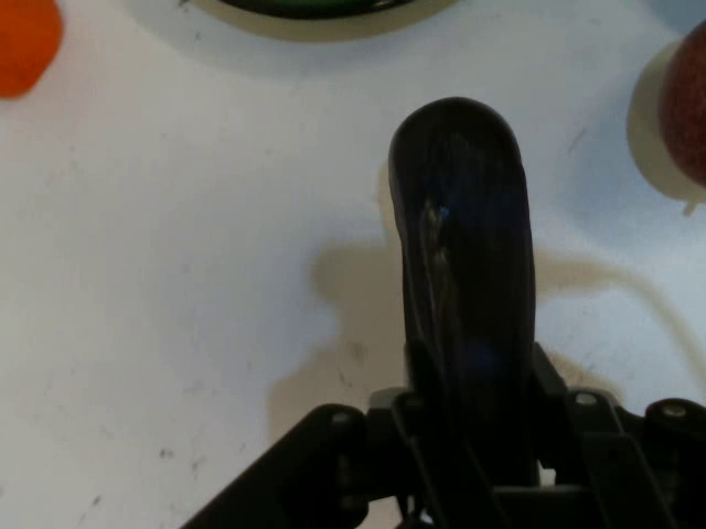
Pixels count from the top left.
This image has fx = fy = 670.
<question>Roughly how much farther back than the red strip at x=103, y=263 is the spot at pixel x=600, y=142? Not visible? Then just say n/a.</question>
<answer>n/a</answer>
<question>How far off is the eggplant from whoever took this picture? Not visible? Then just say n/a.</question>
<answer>Approximately 6.3 inches.</answer>
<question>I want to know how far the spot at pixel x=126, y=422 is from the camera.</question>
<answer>Approximately 12.1 inches.</answer>
